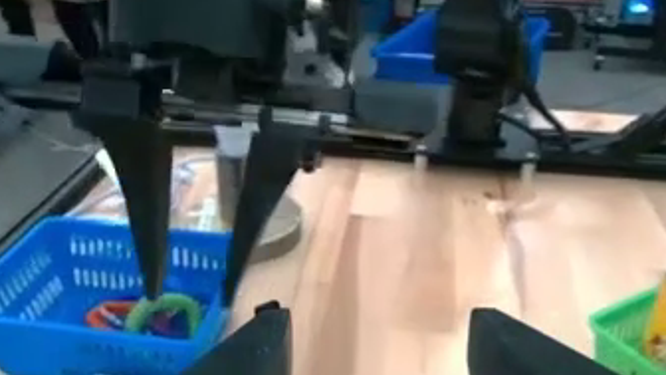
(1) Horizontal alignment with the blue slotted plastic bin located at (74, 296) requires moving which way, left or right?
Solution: Left, as far as I can tell.
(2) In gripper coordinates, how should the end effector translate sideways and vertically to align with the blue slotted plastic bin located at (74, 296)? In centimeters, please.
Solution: Move 19.4 centimeters to the left and 14.8 centimeters down.
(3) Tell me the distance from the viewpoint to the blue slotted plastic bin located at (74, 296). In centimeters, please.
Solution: About 46.4 centimeters.
